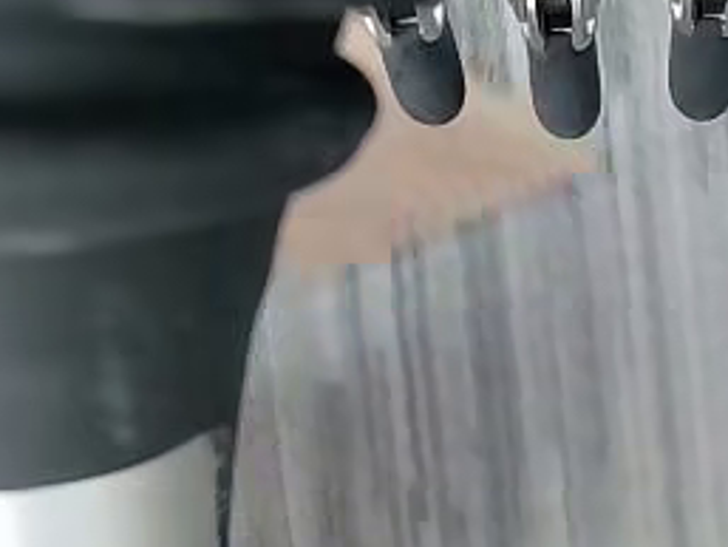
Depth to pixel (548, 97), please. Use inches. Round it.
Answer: roughly 7 inches
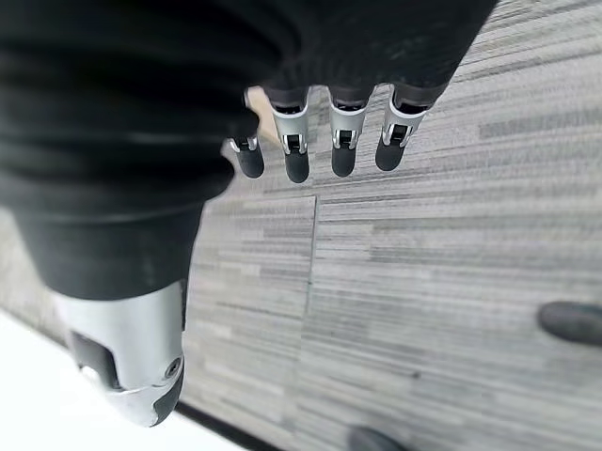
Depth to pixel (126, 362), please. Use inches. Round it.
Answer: roughly 4 inches
